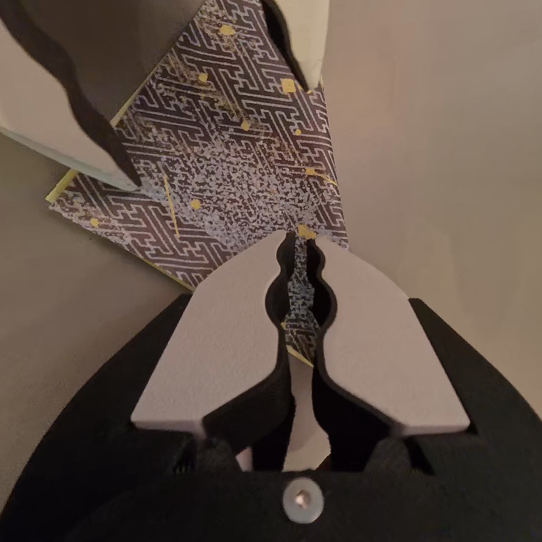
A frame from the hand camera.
Q1. Calculate the distance from the surface at (370, 408) to the surface at (107, 102). Give it in millimeters. Number only.
A1. 131

Q2. Estimate the distance between the camera and the surface at (507, 420). Give it in millimeters. Number only.
A2. 61

Q3. For the log: distance between the surface at (394, 248) and the surface at (149, 465) (millimeters)? Number only.
A3. 135

Q4. Can you tell how far the surface at (107, 102) is from the camera (millimeters)? Number only.
A4. 126

Q5. What's the distance from my viewpoint to the surface at (149, 465) (millimeters)? Number only.
A5. 59

Q6. What's the depth of the surface at (525, 434) in this frame (millimeters)? Number only.
A6. 58

Q7. Please tell me the depth of the surface at (370, 408) as seen from the camera. Give it in millimeters. Number only.
A7. 65

